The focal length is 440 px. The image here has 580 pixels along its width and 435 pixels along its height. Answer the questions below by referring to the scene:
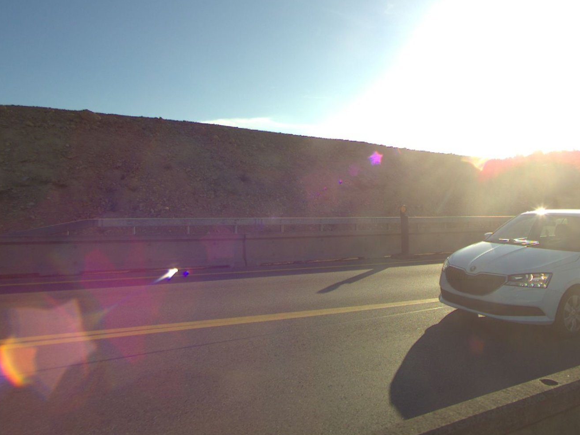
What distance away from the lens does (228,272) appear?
9.43 metres

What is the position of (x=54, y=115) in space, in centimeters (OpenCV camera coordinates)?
(-962, -401, 1776)

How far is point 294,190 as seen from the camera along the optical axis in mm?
18547

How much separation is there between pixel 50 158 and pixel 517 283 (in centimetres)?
1496

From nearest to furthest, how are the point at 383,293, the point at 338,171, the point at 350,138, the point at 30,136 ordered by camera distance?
1. the point at 383,293
2. the point at 30,136
3. the point at 338,171
4. the point at 350,138

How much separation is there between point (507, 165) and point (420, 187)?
14.1m

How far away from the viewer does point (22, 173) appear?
14.1m

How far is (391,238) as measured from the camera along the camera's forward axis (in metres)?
13.2

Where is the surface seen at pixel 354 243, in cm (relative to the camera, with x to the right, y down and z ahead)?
(183, 71, 1247)

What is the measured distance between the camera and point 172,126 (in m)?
20.1

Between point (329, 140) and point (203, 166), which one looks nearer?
point (203, 166)

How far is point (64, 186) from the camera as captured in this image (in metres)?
14.2

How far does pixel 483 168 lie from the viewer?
30.6 metres

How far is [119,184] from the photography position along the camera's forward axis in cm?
1525

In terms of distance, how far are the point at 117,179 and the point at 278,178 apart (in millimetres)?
6706

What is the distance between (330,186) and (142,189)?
852 centimetres

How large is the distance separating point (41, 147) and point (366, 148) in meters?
17.2

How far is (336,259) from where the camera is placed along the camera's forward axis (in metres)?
11.6

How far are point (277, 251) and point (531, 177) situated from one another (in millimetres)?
29157

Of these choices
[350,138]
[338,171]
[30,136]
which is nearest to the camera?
[30,136]

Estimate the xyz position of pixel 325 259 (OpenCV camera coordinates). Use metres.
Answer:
(0.94, 1.07, 11.67)

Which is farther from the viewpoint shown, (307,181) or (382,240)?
(307,181)

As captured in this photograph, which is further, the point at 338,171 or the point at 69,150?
the point at 338,171
